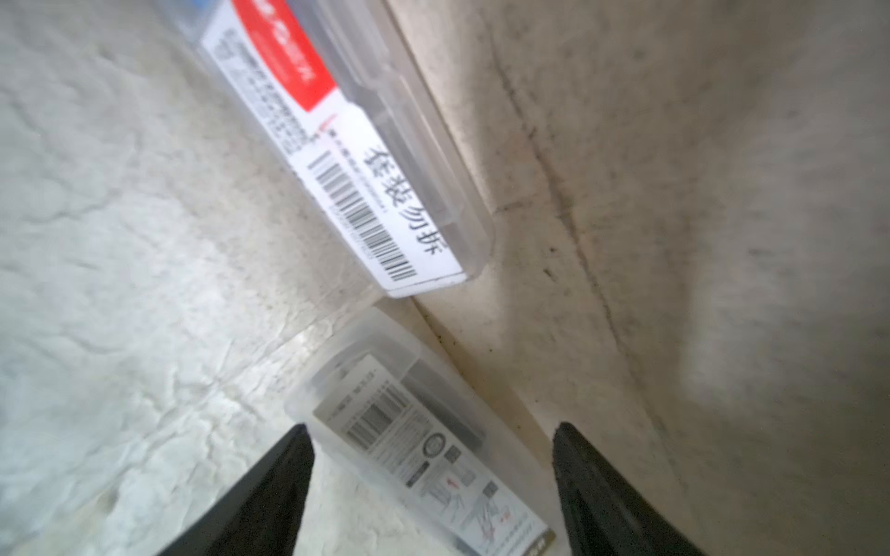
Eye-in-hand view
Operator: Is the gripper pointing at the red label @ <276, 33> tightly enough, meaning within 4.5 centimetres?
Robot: no
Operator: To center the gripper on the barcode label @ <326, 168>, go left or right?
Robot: left
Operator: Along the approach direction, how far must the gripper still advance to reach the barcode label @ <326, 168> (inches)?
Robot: ~0.7 inches
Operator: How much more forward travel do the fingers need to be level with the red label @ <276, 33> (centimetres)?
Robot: ~1.1 centimetres
